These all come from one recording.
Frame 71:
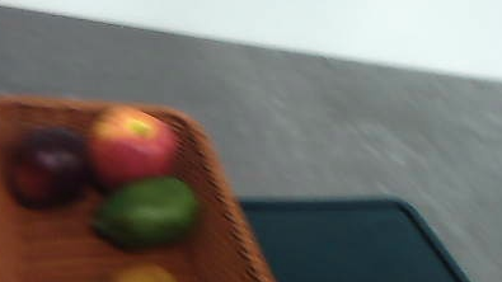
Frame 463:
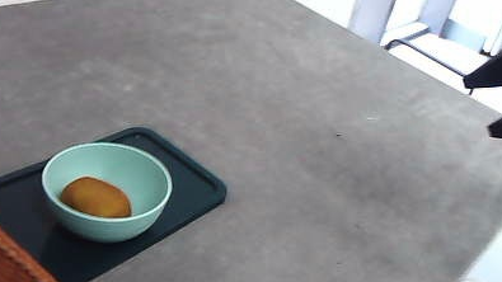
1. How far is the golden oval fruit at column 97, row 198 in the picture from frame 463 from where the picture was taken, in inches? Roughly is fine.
roughly 22 inches
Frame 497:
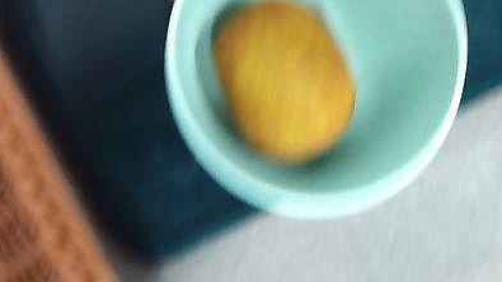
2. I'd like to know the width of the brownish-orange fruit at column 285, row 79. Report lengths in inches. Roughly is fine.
roughly 2 inches
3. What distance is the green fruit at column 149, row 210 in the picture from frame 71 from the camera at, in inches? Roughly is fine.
roughly 17 inches
